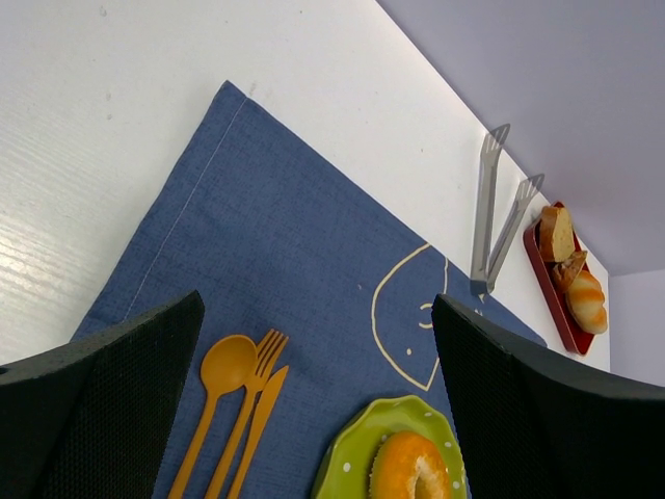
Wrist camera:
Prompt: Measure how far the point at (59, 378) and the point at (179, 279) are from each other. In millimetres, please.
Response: 219 millimetres

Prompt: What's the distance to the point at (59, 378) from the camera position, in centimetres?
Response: 7.3 centimetres

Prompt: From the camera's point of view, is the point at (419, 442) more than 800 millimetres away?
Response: no

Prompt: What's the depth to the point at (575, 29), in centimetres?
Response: 48.6 centimetres

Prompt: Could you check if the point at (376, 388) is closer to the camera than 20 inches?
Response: yes

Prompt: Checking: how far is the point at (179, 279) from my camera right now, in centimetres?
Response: 28.4 centimetres

